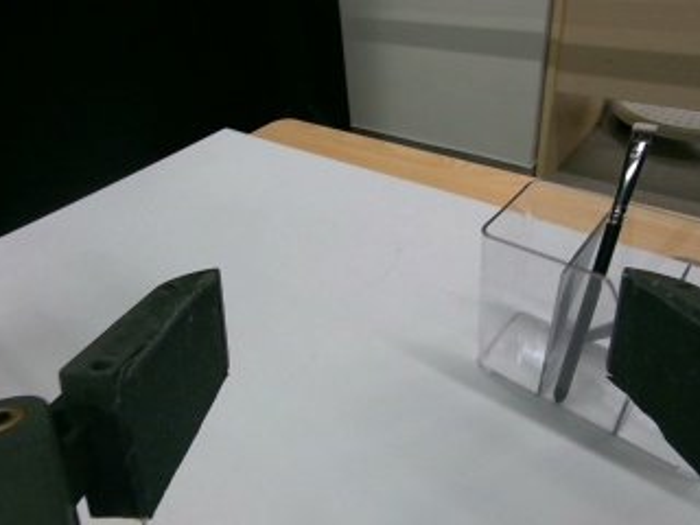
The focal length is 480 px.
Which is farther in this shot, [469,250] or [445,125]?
[445,125]

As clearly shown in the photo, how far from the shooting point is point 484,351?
0.905ft

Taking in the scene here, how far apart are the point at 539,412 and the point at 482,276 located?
8.6 centimetres

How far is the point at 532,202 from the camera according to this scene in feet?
0.827

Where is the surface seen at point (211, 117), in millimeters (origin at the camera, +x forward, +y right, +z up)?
(1397, -399, 422)

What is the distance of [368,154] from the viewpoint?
1.879ft

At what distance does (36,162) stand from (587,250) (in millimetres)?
1139

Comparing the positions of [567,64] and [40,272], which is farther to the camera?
[567,64]

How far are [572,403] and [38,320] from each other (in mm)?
386

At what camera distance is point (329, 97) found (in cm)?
161.9

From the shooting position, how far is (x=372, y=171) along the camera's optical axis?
1.639 feet

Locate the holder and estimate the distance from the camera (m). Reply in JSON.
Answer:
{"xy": [523, 329], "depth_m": 0.243}

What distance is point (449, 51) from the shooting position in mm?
1465

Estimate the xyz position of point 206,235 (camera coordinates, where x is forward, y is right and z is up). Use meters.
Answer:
(0.447, -0.131, 0.025)

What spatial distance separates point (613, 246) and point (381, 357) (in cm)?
15.1

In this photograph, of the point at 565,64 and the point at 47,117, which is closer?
the point at 47,117

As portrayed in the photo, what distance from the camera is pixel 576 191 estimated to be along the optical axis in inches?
9.50

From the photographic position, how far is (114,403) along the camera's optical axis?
6.3cm
